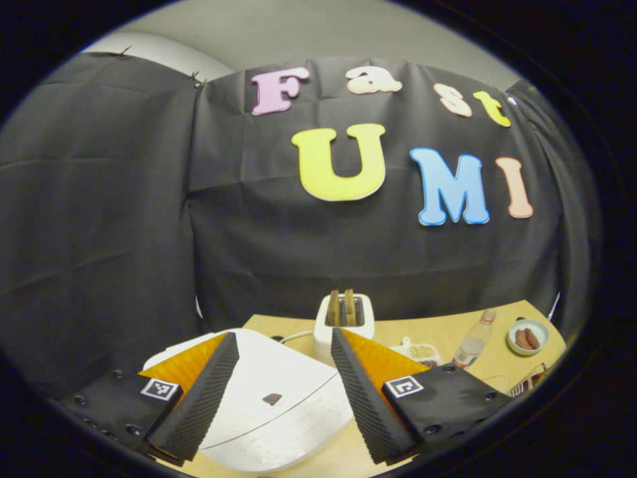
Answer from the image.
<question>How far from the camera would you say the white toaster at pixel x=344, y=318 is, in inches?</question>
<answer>18.4</answer>
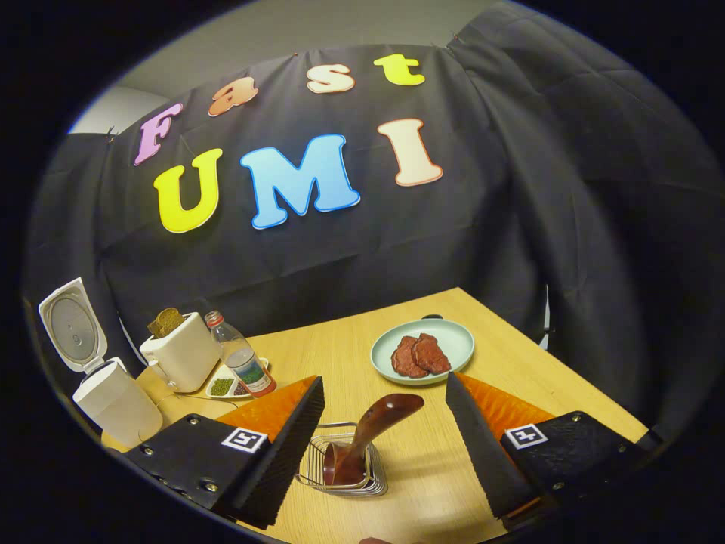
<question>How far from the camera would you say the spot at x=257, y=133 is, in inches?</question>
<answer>27.2</answer>
